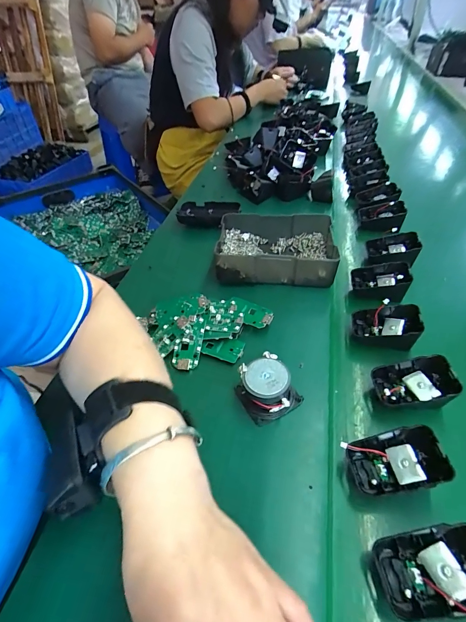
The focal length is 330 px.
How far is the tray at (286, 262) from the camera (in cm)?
46.8
